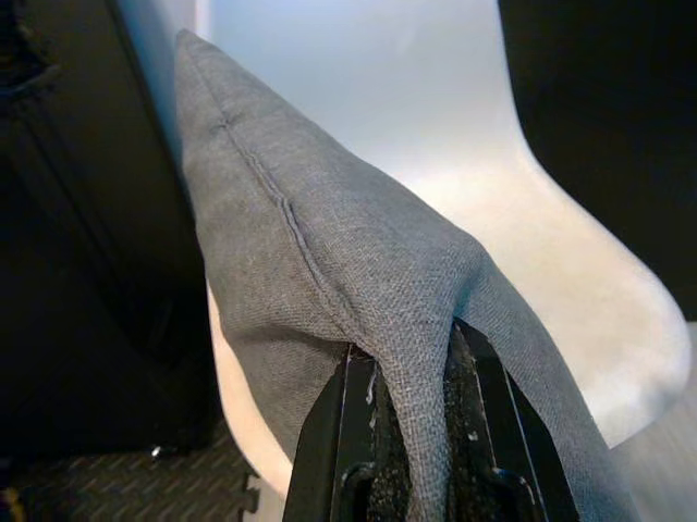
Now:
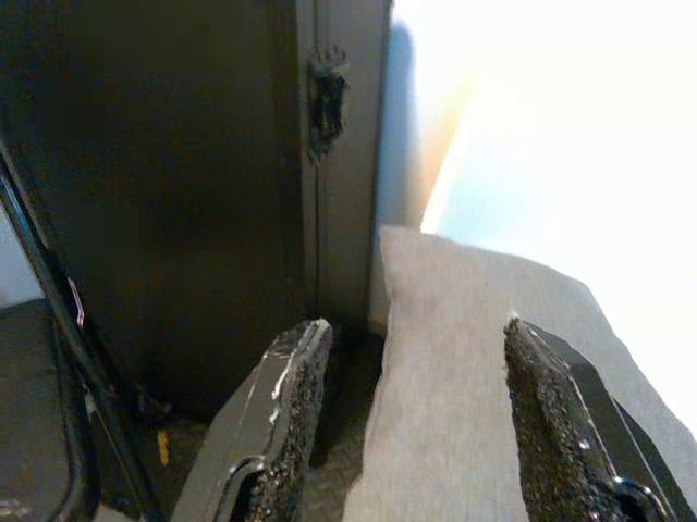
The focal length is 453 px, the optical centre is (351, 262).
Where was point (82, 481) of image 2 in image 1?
out of view
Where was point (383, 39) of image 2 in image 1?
out of view
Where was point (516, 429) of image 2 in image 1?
on the gripper
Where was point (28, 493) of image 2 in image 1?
out of view
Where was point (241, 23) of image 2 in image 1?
out of view
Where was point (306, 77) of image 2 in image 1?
out of view
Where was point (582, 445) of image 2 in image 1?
on the gripper
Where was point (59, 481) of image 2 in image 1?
out of view
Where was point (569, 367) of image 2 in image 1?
on the gripper
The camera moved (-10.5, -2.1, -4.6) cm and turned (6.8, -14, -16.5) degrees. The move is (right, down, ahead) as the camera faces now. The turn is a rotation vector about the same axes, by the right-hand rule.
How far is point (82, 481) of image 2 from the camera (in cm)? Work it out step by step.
In image 1: out of view, so can't triangulate
Depth by eye ≈ 39.7 cm
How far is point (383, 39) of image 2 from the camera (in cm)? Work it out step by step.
In image 1: out of view, so can't triangulate
Depth by eye ≈ 67.9 cm
